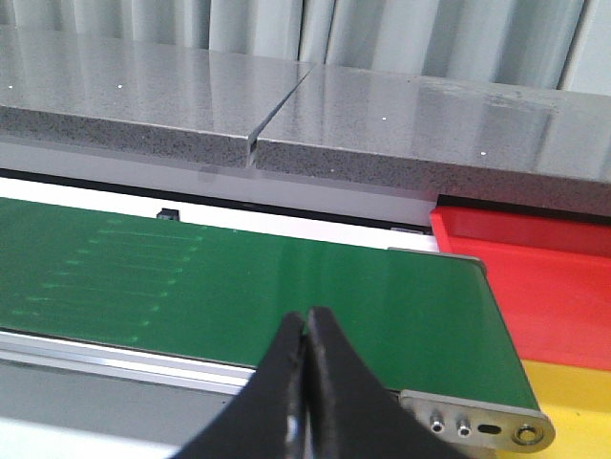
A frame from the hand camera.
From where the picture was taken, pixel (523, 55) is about 1.09 meters away.
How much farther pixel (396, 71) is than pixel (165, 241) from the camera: 0.77 meters.
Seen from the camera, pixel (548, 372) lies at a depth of 0.34 meters.
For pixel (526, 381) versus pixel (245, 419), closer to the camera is pixel (245, 419).
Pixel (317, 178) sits 0.54 meters from the camera.
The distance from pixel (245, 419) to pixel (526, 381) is 0.25 meters.
